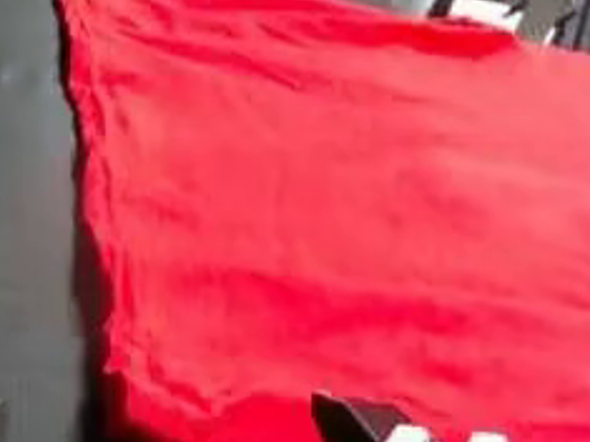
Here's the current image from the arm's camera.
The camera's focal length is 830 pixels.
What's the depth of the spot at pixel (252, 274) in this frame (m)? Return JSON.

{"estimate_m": 0.322}

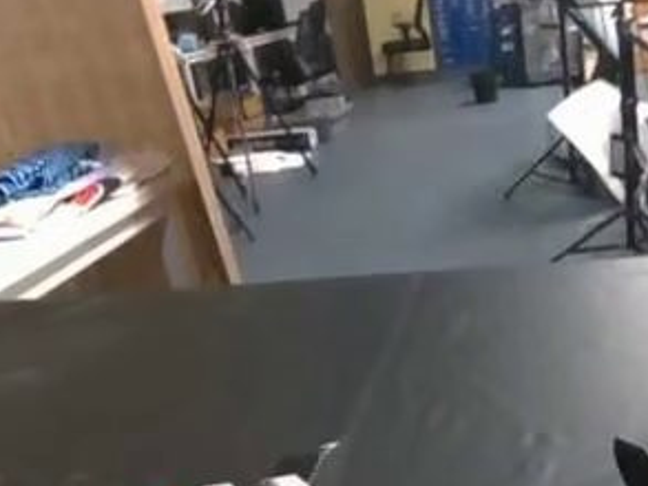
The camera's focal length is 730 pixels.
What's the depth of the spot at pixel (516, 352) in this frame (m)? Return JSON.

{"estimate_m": 0.493}

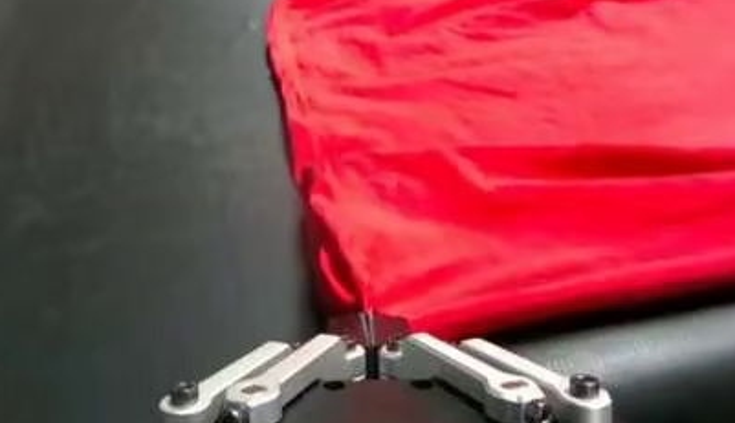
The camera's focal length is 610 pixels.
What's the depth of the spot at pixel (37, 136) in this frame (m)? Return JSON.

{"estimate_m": 0.356}

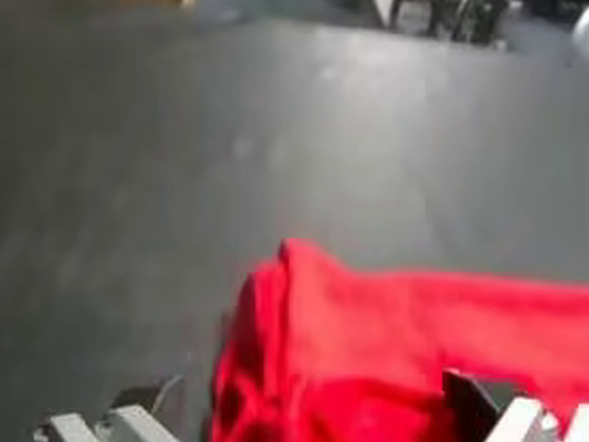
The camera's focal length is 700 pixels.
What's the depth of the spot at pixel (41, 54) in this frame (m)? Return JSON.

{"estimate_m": 0.463}

